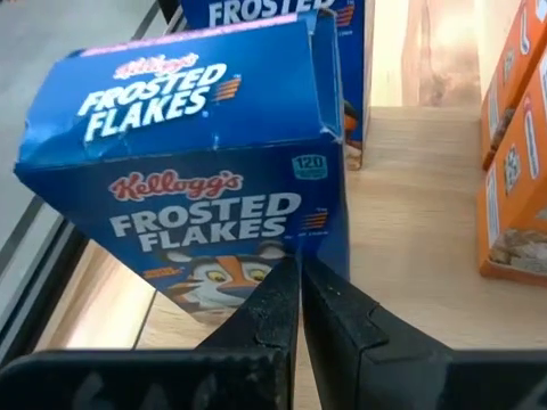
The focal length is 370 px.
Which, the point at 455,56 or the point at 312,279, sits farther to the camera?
the point at 455,56

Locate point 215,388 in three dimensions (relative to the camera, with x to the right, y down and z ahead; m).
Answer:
(-0.006, 0.018, 0.036)

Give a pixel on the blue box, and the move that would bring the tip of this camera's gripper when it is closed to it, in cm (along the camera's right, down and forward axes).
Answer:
(205, 171), offset (-2.2, -2.7, -3.4)

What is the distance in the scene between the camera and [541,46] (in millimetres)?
131

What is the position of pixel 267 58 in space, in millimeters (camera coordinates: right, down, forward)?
(-1, -30, 77)

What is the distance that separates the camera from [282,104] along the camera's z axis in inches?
2.81

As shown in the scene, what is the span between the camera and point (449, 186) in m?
0.19

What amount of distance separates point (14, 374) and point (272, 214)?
0.200 feet

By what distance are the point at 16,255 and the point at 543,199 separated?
67.09 inches

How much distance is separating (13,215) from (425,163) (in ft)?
5.81

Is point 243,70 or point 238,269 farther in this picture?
point 238,269

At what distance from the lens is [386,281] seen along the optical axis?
0.17 m

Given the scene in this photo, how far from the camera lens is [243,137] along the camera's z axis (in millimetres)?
70

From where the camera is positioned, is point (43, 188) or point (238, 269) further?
point (238, 269)

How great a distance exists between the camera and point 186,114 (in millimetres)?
73

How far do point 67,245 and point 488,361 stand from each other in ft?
0.92

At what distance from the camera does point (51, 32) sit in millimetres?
2262

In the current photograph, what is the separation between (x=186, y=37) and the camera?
8.5 centimetres
